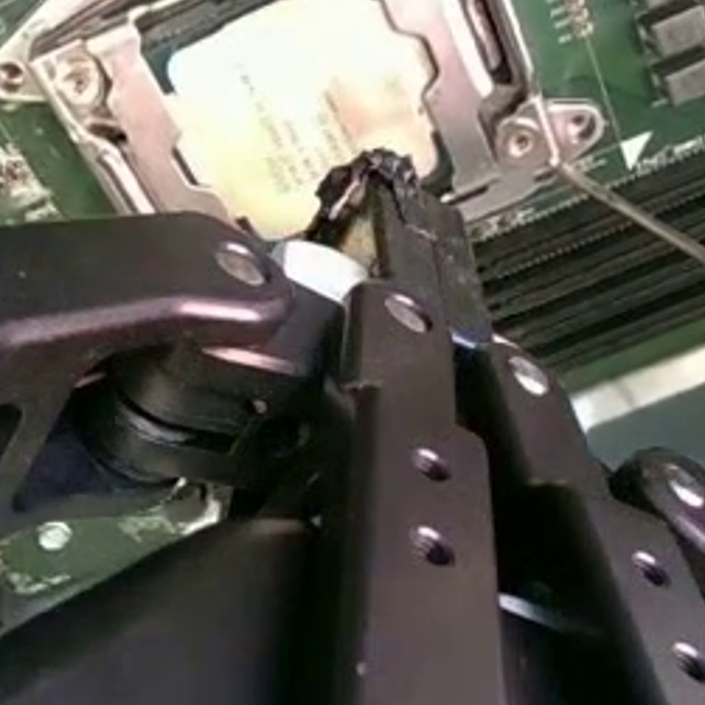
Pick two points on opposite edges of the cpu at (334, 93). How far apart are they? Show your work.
Real size ~ 4.9 cm
Endpoints: (185, 160), (424, 54)
Size in pixels = sqrt((424 - 185)**2 + (160 - 54)**2) = 261 px
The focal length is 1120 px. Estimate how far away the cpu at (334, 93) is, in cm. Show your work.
Depth = focal length * real size / size in pixels = 1120 * 4.9 / 261 = 21.0 cm
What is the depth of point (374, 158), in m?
0.168
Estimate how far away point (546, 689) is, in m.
0.088
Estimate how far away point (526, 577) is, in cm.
10.4
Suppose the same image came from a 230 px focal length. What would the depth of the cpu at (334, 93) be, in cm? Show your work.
Depth = focal length * real size / size in pixels = 230 * 4.9 / 261 = 4.3 cm
